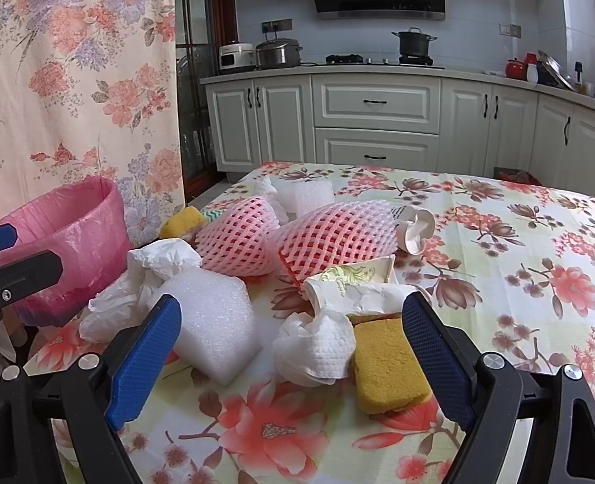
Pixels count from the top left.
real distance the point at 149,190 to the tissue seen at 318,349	678 millimetres
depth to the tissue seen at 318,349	180 millimetres
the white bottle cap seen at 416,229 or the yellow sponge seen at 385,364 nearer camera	The yellow sponge
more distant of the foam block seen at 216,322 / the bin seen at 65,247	The bin
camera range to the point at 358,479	145 millimetres
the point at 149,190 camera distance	704 millimetres
